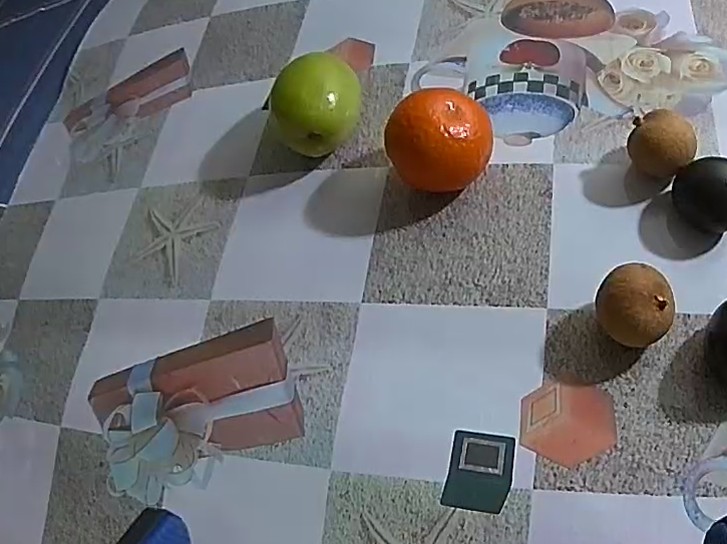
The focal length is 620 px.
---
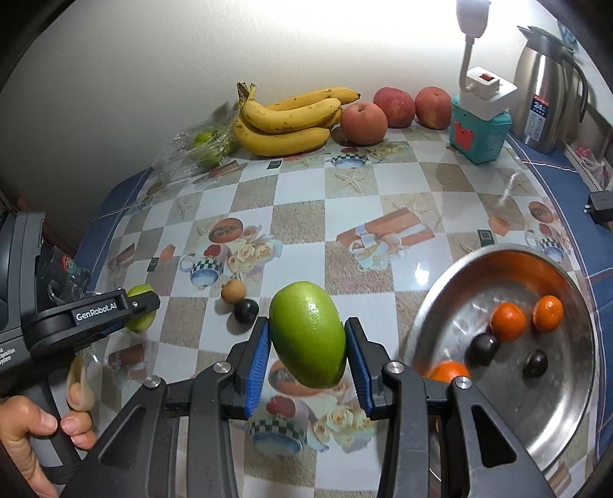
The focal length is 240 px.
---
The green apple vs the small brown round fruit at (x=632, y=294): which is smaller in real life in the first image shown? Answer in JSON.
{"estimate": "small brown round fruit"}
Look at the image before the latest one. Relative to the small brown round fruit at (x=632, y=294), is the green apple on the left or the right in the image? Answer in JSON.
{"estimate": "left"}
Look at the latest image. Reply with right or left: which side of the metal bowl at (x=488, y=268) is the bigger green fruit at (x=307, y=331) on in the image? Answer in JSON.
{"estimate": "left"}
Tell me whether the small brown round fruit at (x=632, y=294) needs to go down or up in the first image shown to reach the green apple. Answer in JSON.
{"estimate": "up"}
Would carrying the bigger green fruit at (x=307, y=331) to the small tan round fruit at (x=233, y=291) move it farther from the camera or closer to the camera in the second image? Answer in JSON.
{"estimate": "farther"}
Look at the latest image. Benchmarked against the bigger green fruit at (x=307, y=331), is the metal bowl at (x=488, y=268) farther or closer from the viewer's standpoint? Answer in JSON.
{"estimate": "farther"}
